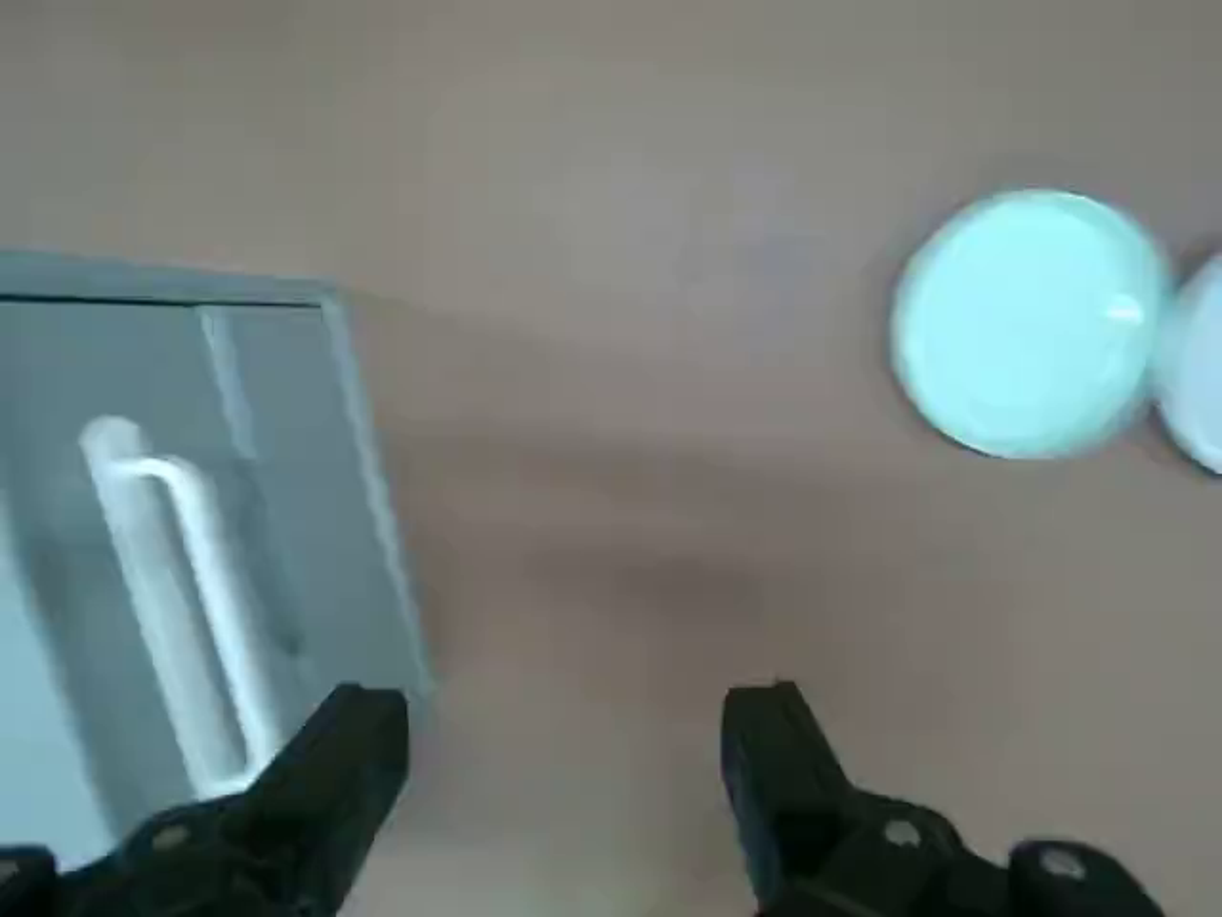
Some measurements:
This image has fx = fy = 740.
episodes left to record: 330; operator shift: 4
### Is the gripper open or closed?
The gripper is open.

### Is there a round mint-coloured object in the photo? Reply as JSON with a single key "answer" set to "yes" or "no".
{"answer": "yes"}

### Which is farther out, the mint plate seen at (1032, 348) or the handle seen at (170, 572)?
the mint plate

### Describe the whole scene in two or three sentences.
A brown surface is seen from above, with a grey-blue box-like object with a pale handle on the left. On the right are a mint-coloured round dish and part of a paler one, cut off by the edge of the photo. Two dark gripper fingers reach in from the bottom.

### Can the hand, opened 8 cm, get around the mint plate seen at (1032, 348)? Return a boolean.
false

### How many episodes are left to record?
There are 330 episodes left to record.

